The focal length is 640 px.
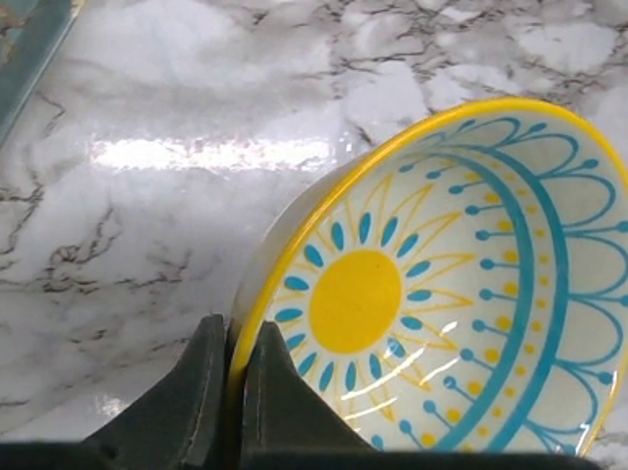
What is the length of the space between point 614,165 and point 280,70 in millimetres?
131

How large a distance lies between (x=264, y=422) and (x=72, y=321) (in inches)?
5.55

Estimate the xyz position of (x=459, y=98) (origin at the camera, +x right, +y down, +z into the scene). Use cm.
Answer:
(6.6, -6.2, 29.5)

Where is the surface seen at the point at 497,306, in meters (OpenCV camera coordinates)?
(0.054, 0.021, 0.192)

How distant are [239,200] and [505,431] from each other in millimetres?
120

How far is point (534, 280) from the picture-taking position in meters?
0.186

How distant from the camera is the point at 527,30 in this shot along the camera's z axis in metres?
0.319

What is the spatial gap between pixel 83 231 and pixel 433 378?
0.122 metres

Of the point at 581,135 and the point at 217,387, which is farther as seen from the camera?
the point at 581,135

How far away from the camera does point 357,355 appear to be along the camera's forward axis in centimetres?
18.7

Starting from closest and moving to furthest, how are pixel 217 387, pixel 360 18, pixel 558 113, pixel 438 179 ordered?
pixel 217 387 → pixel 558 113 → pixel 438 179 → pixel 360 18

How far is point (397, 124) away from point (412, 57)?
0.030 metres

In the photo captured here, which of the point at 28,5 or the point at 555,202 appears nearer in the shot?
the point at 555,202

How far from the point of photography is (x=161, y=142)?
222 mm

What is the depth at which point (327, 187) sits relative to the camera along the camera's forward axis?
124 mm

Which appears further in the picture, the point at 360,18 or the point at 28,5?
the point at 360,18

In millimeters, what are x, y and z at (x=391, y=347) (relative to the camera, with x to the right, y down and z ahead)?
(23, 34, 192)

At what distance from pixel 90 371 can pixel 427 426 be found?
111 millimetres

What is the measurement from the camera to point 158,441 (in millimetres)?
78

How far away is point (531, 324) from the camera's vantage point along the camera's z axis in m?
0.190

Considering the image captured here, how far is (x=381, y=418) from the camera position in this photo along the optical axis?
0.189m

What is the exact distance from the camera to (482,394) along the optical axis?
0.193 m

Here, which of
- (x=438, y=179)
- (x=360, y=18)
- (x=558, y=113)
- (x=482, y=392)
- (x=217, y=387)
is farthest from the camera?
(x=360, y=18)
